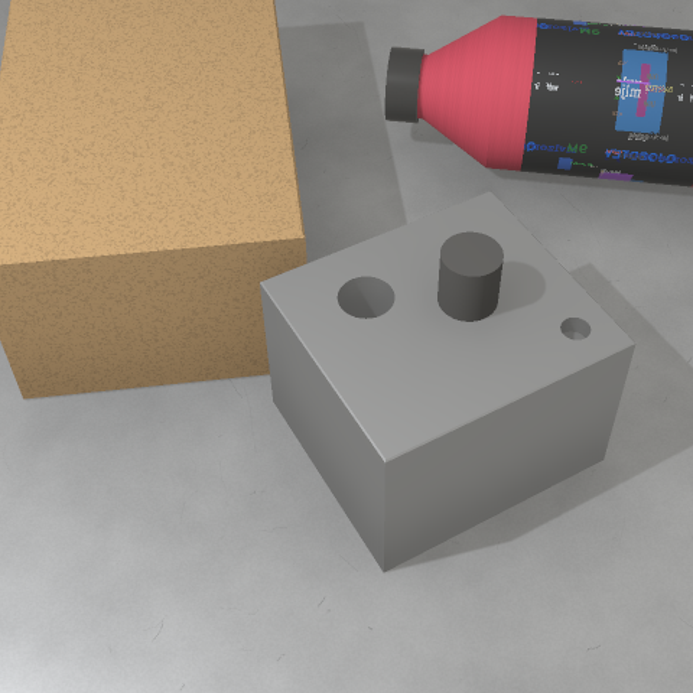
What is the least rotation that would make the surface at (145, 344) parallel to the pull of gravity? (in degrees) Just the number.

0

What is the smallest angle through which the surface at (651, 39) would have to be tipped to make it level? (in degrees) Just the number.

3

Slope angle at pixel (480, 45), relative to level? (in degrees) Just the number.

34

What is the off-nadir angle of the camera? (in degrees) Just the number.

40

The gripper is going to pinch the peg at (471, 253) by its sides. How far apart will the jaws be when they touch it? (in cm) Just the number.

1.9

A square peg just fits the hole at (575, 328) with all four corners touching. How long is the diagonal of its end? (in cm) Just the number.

0.9

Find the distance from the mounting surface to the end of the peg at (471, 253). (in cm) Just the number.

1.9

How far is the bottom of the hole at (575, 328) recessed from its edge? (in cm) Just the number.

0.7

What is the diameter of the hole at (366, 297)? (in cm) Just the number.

1.8

